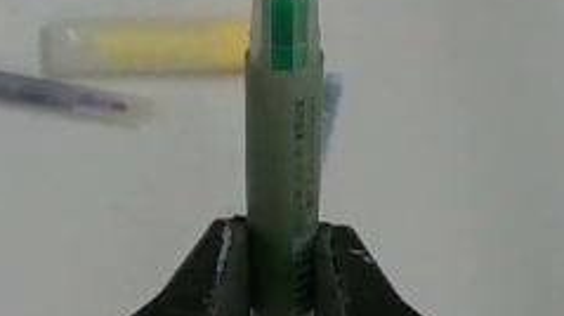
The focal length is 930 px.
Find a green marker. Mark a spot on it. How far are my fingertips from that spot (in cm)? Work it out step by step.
Where the fingertips would meet: at (280, 241), depth ≈ 14.9 cm
Green marker: at (284, 62), depth ≈ 12.3 cm
Ahead = object depth − fingertip depth = 12.3 − 14.9 = -2.6 cm
Right of the fingertips ≈ 0.1 cm
Down from the fingertips ≈ -2.7 cm
Straight-line distance = √(ahead² + right² + down²) = √((-2.6)² + 0.1² + (-2.7)²) = 3.7 cm
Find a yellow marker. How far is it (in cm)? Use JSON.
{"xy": [95, 45], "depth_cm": 41.5}
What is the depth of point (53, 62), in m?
0.407
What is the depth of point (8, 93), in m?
0.390
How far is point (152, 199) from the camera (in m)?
0.432
